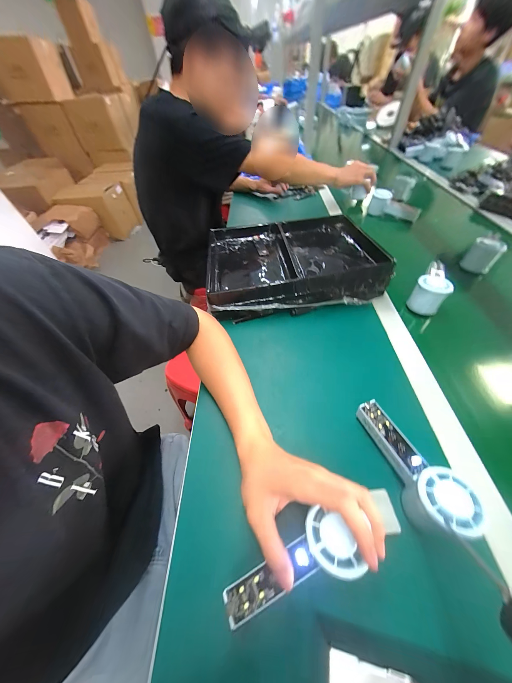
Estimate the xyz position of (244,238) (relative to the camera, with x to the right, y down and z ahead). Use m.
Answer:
(-0.031, -0.279, 0.611)

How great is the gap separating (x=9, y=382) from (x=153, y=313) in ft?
0.495

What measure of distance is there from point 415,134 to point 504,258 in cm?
98.8

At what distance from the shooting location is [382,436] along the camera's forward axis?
0.287 m

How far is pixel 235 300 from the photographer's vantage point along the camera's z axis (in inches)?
17.61

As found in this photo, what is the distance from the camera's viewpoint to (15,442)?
174 mm

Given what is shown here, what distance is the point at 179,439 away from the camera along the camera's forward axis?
53.0 centimetres

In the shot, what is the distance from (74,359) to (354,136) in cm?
222.6

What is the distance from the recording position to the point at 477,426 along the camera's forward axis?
57.7 cm

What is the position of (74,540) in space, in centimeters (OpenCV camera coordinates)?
(-18.5, 20.3, 22.9)

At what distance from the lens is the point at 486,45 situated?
46.23 inches

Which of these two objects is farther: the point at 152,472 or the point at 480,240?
the point at 480,240

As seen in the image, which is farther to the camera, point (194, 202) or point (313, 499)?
point (194, 202)

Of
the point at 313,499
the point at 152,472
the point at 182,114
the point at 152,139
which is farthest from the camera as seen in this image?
the point at 152,139

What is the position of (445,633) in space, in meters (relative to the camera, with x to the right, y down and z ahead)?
(0.158, 0.243, 0.188)

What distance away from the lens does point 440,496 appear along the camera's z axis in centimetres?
22.6

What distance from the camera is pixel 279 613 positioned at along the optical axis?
0.755 feet

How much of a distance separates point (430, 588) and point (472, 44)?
2.196m

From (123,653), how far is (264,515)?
0.353m

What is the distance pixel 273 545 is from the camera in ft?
0.693

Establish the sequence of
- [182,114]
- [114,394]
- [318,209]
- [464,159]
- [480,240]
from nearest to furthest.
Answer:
[114,394], [480,240], [182,114], [318,209], [464,159]

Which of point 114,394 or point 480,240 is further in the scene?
point 480,240

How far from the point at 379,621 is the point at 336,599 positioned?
0.125 feet
